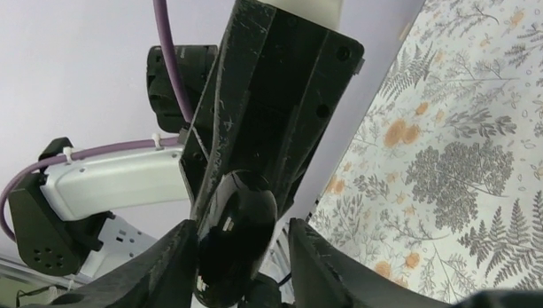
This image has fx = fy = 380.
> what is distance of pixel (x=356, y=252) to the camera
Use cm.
55.6 centimetres
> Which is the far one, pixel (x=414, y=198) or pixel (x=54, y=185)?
pixel (x=414, y=198)
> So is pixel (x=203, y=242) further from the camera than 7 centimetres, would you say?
yes
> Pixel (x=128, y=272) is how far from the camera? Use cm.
8.8 centimetres
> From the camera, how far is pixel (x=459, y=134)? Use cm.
46.8 centimetres
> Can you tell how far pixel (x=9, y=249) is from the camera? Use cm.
73.3 centimetres
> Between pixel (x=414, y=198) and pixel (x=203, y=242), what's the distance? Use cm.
40.9 centimetres
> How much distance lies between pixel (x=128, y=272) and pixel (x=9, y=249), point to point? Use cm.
83.5 centimetres
